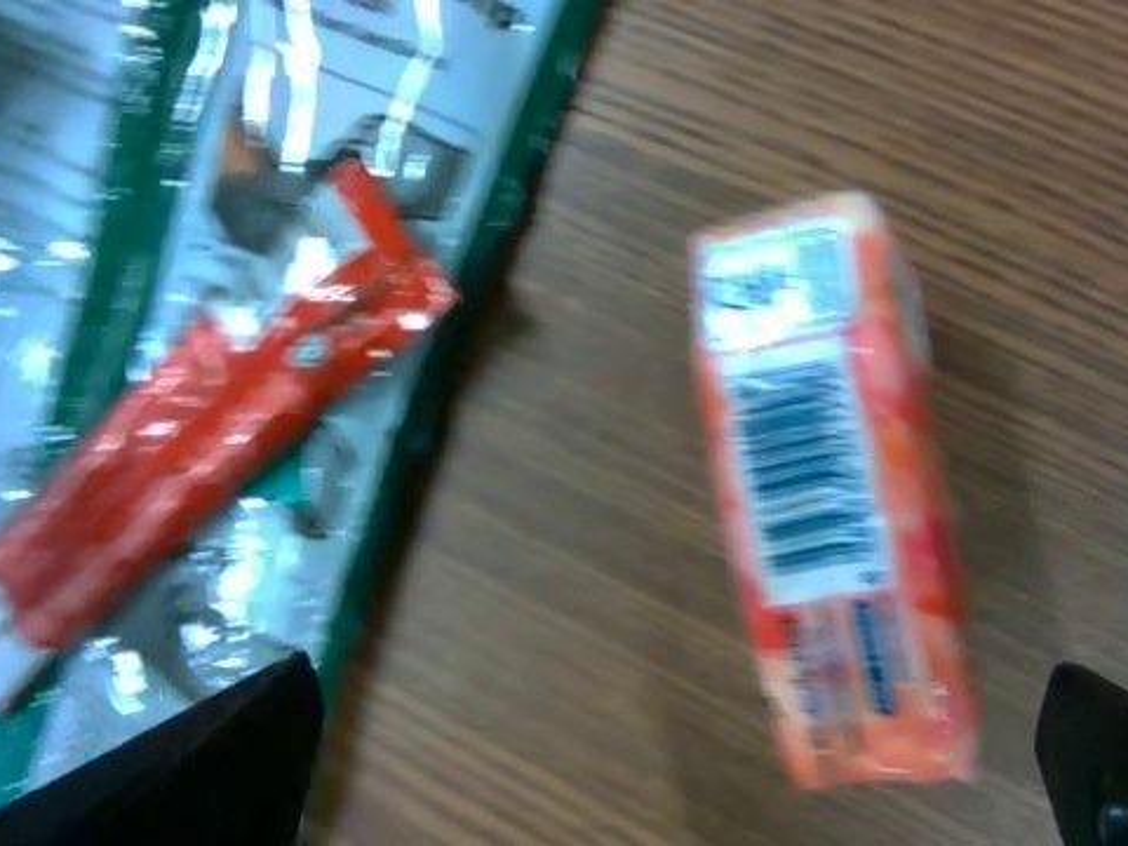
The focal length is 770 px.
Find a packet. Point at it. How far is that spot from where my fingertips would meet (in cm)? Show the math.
Where the fingertips would meet: at (677, 700), depth: about 9.5 cm
Packet: at (814, 363), depth: about 8.9 cm
Ahead = object depth - fingertip depth = 8.9 - 9.5 = -0.6 cm
Right of the fingertips: about 1.6 cm
Down from the fingertips: about -4.2 cm
Distance = sqrt(ahead^2 + right^2 + down^2) = sqrt((-0.6)^2 + 1.6^2 + (-4.2)^2) = 4.5 cm
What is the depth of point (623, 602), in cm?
15.7
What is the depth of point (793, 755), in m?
0.096
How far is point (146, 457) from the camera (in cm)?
14.9
